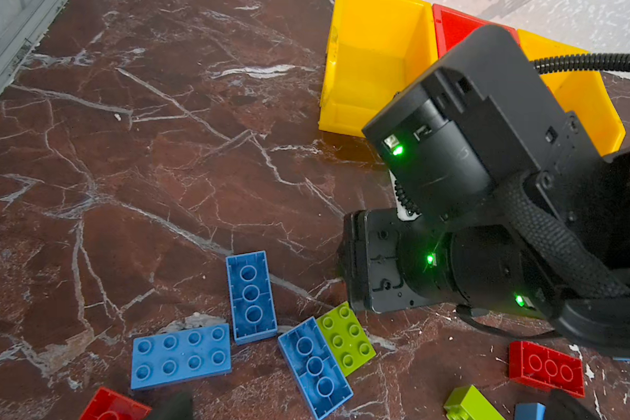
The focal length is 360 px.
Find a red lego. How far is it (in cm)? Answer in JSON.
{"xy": [111, 414], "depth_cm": 23.1}
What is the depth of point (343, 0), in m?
0.419
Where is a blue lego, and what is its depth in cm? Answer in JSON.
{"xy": [325, 388], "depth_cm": 27.3}
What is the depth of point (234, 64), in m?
0.422
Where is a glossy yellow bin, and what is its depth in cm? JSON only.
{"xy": [381, 41], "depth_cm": 48.2}
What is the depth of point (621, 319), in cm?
11.4
